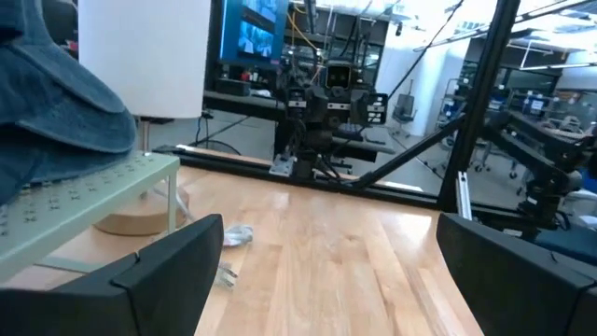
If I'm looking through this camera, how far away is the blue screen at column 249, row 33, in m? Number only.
1.305
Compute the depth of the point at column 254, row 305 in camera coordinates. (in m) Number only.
0.337
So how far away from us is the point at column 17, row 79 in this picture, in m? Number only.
0.168
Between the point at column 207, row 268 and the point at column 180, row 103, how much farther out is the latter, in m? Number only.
0.316
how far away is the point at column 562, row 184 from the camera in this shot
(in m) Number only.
0.716
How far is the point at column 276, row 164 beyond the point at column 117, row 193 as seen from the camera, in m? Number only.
0.594
